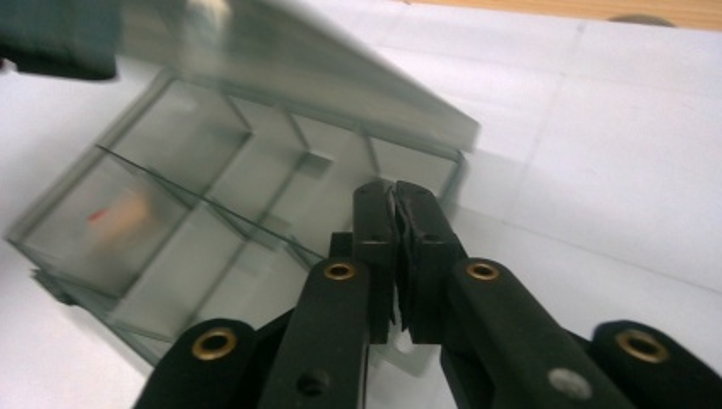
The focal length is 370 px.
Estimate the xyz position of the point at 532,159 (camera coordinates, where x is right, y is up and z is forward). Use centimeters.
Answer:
(8.8, 2.3, 19.0)

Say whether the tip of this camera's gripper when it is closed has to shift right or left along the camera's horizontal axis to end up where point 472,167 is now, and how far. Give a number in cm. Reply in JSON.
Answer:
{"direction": "right", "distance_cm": 5.1}

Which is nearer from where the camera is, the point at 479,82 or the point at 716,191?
the point at 716,191

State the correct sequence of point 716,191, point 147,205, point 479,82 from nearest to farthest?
point 716,191, point 147,205, point 479,82

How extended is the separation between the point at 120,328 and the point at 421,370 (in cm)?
12.4

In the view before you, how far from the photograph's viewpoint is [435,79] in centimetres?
23.3

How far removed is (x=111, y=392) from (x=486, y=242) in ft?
0.634

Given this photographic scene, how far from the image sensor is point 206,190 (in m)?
0.227

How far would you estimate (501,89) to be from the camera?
0.712 ft

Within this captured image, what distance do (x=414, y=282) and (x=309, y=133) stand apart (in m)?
0.149

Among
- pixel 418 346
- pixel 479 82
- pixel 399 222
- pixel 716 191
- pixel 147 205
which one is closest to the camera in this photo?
pixel 399 222

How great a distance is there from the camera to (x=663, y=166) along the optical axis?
17.3 centimetres

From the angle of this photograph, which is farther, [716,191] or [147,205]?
[147,205]

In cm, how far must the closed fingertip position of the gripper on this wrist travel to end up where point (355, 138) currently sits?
6.8

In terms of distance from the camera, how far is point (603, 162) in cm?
18.1

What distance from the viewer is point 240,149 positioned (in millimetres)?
240

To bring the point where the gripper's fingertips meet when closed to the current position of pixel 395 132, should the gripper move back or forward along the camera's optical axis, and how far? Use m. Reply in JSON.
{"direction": "forward", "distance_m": 0.051}

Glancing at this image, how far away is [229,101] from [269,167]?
56 millimetres

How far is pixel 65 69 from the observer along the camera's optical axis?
0.170m

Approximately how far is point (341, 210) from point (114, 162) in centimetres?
14.7

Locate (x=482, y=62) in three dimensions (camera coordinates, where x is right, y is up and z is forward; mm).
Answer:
(77, 89, 231)

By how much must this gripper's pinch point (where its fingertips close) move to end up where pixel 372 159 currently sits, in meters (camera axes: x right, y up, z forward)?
(-0.003, 0.029, 0.077)

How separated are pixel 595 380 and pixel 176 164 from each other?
0.688 feet

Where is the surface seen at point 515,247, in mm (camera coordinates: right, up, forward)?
(71, -20, 170)

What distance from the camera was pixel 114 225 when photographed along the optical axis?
0.612 ft

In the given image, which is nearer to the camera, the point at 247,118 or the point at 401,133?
the point at 401,133

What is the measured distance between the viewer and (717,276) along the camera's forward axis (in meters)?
0.146
